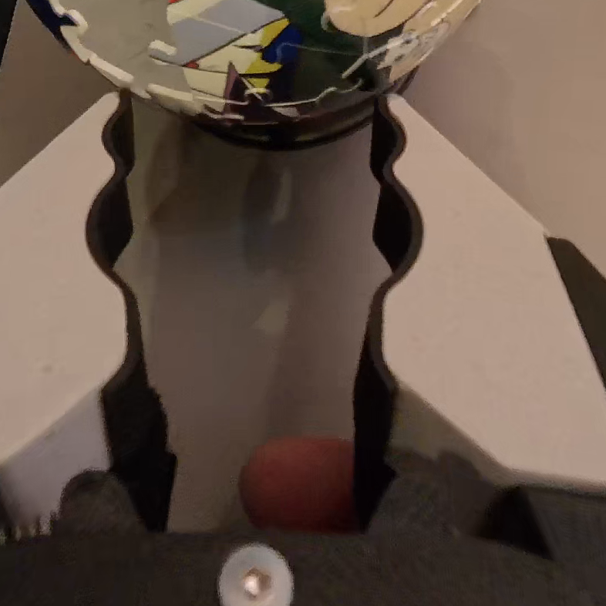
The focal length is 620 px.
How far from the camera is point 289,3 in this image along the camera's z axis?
0.328 ft

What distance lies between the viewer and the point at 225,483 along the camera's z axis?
172mm

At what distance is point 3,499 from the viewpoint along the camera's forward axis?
6.6cm

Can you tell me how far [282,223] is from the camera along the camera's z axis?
7.34 inches

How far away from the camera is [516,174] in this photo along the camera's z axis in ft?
0.597

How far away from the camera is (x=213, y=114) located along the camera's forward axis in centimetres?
12.7

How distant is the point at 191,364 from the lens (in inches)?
7.09
